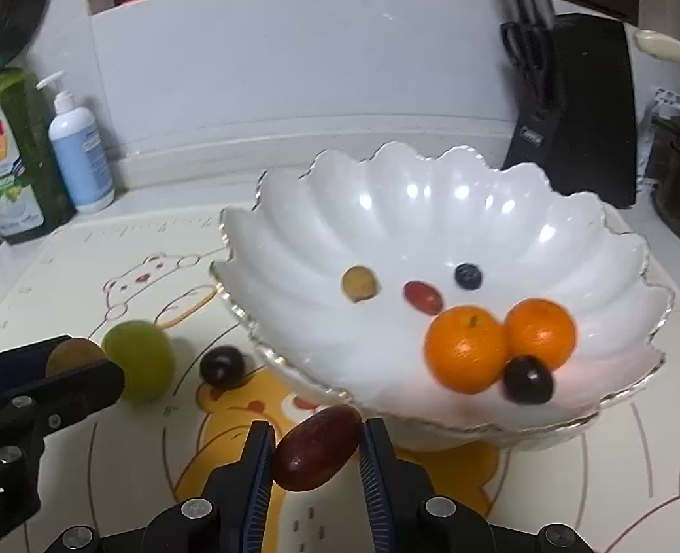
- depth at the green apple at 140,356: 19.8 cm
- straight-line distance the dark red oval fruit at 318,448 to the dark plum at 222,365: 12.4 cm
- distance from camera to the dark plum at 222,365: 21.4 cm
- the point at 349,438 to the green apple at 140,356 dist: 14.2 cm
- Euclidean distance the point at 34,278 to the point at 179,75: 28.7 cm
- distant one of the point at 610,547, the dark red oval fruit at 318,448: the point at 610,547
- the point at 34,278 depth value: 33.4 cm
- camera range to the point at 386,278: 29.6 cm
